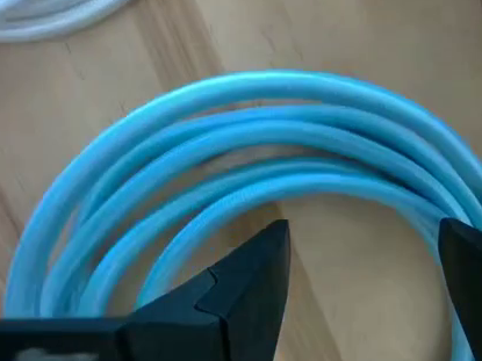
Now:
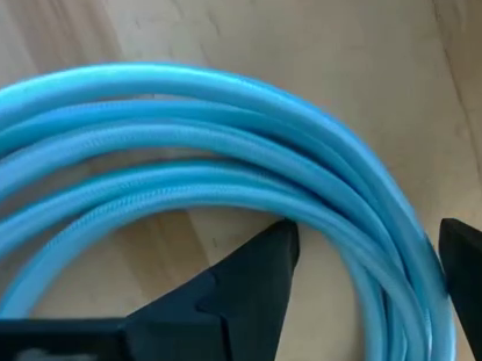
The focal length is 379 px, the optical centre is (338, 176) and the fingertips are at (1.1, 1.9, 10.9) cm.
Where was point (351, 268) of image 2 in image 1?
[434, 255]
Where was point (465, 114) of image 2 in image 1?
out of view
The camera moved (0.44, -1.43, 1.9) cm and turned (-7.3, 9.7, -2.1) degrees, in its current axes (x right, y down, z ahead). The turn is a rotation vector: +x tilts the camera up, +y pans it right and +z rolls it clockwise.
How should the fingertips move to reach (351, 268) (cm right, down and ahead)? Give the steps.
Same point in image 1: (434, 255)
Lens distortion: small
Corrected for the turn = (434, 255) rotated by (7.3, -9.7, 2.1) degrees = (365, 206)
Parallax in y = 206 - 268 = -62 px
Pixels from centre = 206 - 176 = 30 px
Depth = (focal length * move down - pixels from centre * move ahead) / parallax = (379 * (-1.43) - 30 * 1.9) / (-62) = (-541.97 - 57) / (-62) = -598.97 / (-62) = 9.7 cm
Right of the camera = (x - centre x) * depth / focal length = (351 - 338) * 9.7 / 379 = 0.3 cm
Down from the camera = (y - centre y) * depth / focal length = (268 - 176) * 9.7 / 379 = 2.4 cm
Offset = (right, down, depth) - fingertips = (0.3, 2.4, 9.7) - (1.1, 1.9, 10.9) = (-0.8, 0.5, -1.2) cm
Between the fingers? yes
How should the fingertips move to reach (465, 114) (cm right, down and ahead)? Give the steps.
Same point in image 1: out of view, so can't triangulate
Depth by eye ≈ 9.4 cm
Right of the camera = (x - centre x) * depth / focal length = (465 - 338) * 9.4 / 379 = 3.1 cm
Down from the camera = (y - centre y) * depth / focal length = (114 - 176) * 9.4 / 379 = -1.5 cm
Offset = (right, down, depth) - fingertips = (3.1, -1.5, 9.4) - (1.1, 1.9, 10.9) = (2.0, -3.4, -1.5) cm
Between the fingers? no
